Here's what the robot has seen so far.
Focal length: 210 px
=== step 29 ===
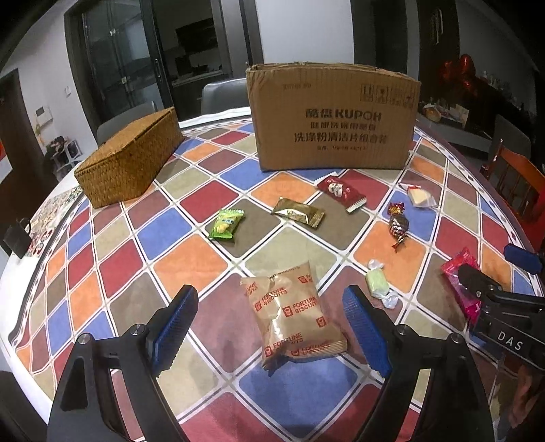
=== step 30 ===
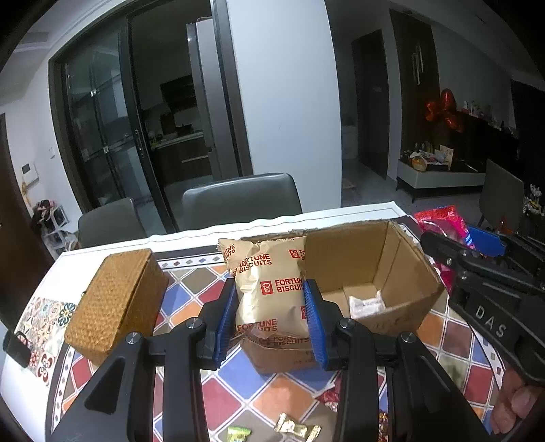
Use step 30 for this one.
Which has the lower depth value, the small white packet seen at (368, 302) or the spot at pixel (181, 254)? the small white packet seen at (368, 302)
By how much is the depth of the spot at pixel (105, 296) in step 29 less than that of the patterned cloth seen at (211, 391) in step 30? 0.054 m
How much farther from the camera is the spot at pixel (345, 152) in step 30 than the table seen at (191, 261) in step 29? 2.971 m
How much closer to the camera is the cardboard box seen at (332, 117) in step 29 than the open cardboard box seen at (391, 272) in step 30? 0.061 m
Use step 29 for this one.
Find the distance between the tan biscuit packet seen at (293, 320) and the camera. roughly 0.128 m
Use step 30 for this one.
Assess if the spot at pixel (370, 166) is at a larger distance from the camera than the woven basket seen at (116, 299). yep
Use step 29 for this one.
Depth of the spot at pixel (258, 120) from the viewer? roughly 0.238 m
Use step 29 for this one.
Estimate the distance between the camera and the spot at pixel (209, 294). roughly 0.182 m
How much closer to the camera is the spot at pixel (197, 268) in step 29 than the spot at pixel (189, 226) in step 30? 0.433 m
